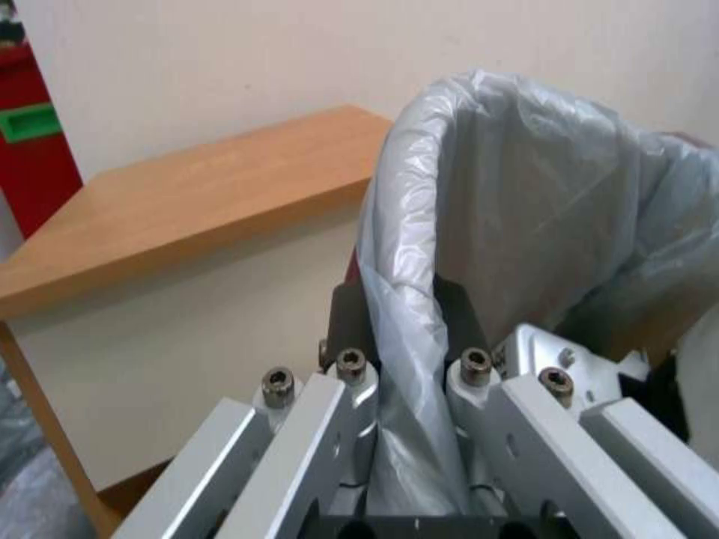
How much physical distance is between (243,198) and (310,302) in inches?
3.60

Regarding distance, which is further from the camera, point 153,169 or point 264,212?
point 153,169

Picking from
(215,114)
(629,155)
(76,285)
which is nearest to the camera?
(629,155)

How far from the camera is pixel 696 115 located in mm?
961

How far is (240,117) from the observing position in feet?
1.930

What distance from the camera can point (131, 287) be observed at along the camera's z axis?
0.282m

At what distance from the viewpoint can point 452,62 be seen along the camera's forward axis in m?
0.689

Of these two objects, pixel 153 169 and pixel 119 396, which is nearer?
pixel 119 396

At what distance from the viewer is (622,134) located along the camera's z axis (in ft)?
0.428

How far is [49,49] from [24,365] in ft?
1.260

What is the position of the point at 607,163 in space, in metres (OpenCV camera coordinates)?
(0.092, -0.029, 0.135)

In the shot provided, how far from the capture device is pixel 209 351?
1.062 ft

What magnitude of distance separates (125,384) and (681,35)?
3.991 ft

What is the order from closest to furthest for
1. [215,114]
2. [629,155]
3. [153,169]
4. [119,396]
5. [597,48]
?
[629,155]
[119,396]
[153,169]
[215,114]
[597,48]

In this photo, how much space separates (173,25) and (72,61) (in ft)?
0.453

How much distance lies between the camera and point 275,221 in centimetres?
29.6

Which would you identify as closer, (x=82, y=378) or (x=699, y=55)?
(x=82, y=378)

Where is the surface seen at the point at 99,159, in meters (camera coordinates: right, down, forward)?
(-0.386, -0.120, 0.542)

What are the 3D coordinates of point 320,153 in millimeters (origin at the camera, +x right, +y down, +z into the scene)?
(-41, -92, 396)

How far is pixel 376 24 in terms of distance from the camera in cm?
62.1

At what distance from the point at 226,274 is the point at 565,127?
0.850ft

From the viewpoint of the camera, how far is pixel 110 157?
1.789 feet
